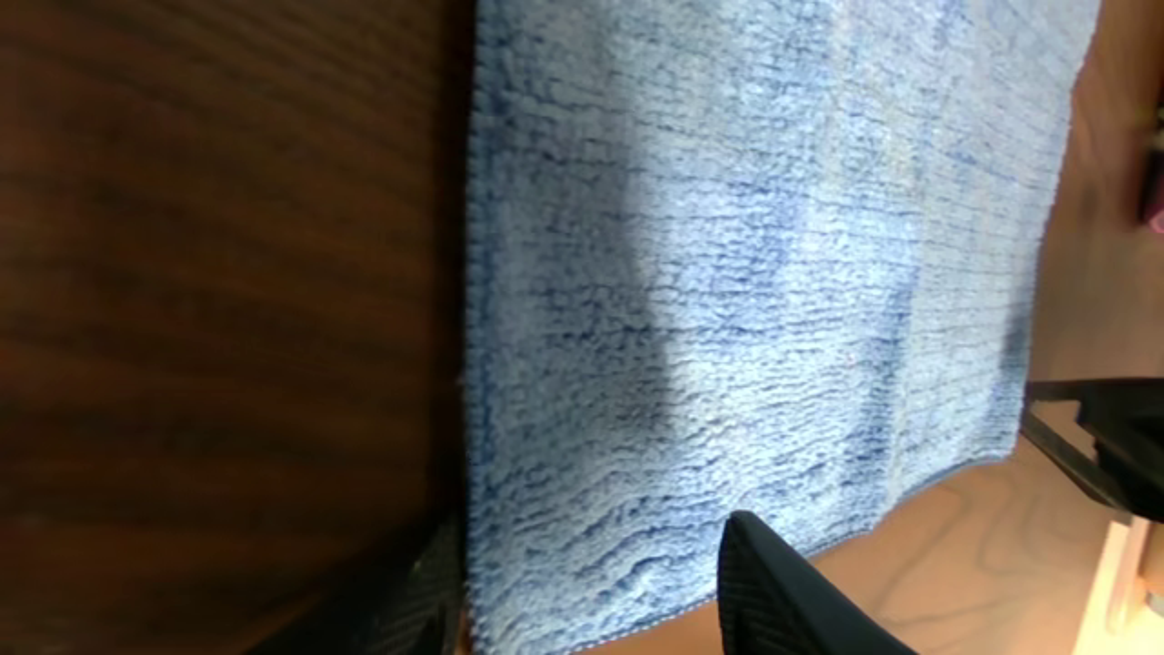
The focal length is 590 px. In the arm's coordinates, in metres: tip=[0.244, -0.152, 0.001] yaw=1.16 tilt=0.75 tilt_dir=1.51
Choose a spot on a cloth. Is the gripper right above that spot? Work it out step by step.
Cloth: pixel (766, 166)
Spot straight below the gripper: (541, 512)
Error right in the picture ≈ 0.061 m
Error up in the picture ≈ 0.060 m
Picture right, in the arm's axes = (cos(yaw), sin(yaw)) = (cos(1.16), sin(1.16)) = (0.399, 0.917)
Picture up, in the arm's axes = (-sin(yaw), cos(yaw)) = (-0.917, 0.399)
Move = error right × picture right + error up × picture up = 0.061 × (0.399, 0.917) + 0.060 × (-0.917, 0.399) = (-0.031, 0.080) m
Goal = tip + move = (0.244, -0.152) + (-0.031, 0.080) = (0.213, -0.072) m
Length of the move = √((-0.031)² + 0.080²) = 0.086 m
Lined up (within 0.02 m)? 0.086 ≥ 0.02, so no
